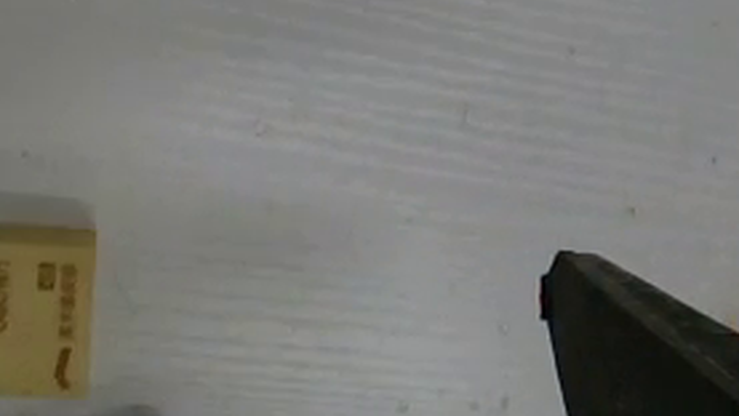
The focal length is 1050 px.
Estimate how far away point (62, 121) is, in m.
0.203
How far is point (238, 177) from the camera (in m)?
0.210
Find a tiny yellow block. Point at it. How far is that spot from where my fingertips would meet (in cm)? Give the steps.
Where the fingertips would meet: at (233, 273), depth ≈ 14.9 cm
Tiny yellow block: at (38, 270), depth ≈ 20.0 cm
Ahead = object depth − fingertip depth = 20.0 − 14.9 = 5.1 cm
Right of the fingertips ≈ -3.9 cm
Down from the fingertips ≈ 0.5 cm
Straight-line distance = √(ahead² + right² + down²) = √(5.1² + (-3.9)² + 0.5²) = 6.4 cm
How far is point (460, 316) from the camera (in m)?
0.224
